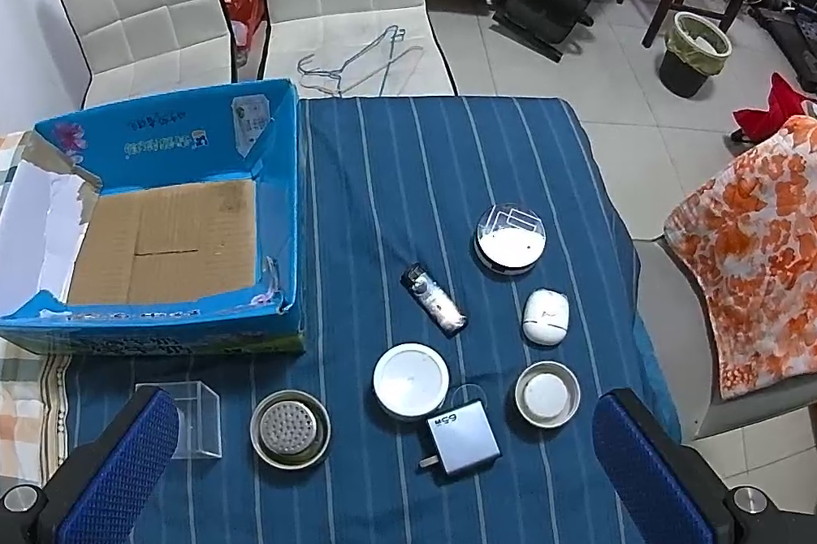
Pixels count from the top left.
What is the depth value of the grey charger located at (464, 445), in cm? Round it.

41 cm

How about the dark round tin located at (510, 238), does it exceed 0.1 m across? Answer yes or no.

no

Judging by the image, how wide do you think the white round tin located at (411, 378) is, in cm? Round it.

7 cm

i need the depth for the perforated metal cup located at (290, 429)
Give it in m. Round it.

0.39 m

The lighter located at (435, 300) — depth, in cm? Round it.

49 cm

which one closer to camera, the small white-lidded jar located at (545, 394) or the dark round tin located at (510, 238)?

the small white-lidded jar

